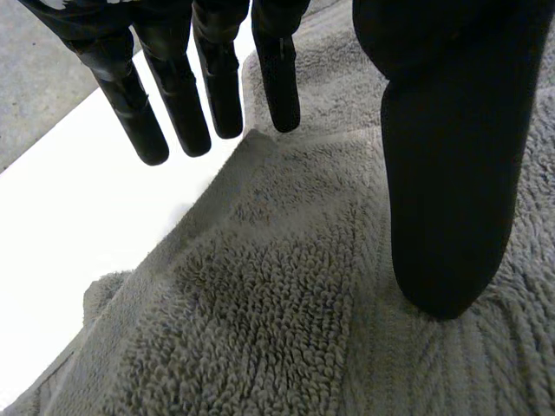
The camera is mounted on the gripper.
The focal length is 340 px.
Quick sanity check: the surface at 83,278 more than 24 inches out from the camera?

no

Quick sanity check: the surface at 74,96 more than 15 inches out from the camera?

yes

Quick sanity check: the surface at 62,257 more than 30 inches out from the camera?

no

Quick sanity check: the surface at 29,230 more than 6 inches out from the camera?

yes

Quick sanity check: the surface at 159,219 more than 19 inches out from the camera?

no

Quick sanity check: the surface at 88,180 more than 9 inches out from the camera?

yes

